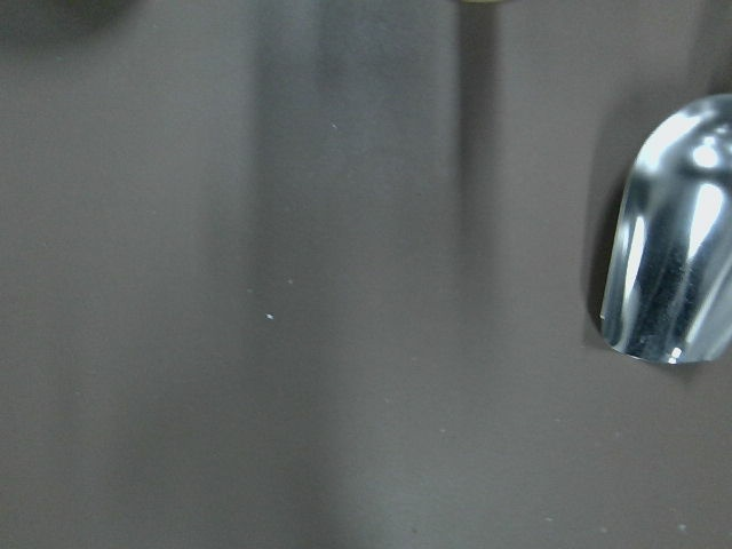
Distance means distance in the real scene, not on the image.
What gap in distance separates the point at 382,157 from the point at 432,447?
0.172 meters

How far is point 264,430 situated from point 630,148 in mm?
274

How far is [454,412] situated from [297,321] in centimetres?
10.5

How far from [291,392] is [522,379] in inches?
5.29

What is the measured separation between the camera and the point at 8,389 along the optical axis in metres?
0.299

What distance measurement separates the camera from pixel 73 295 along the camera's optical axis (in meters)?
0.304

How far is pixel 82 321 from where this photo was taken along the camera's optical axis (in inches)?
11.92

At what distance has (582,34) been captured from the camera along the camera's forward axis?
0.325 meters

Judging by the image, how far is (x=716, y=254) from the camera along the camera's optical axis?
0.290 m

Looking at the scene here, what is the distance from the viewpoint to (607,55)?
324 millimetres

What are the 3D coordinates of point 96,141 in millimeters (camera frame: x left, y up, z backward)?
(159, 77, -310)

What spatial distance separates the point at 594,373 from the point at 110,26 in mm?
353

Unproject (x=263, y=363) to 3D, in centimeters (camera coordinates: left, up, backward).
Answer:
(6.0, -5.2, -30.4)

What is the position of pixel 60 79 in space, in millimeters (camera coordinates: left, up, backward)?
(182, 114, -312)

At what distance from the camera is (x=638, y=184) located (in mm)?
283

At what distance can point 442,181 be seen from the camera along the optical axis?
31.5 centimetres

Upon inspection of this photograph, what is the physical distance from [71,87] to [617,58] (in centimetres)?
32.9

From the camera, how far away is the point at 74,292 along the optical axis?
0.304 metres
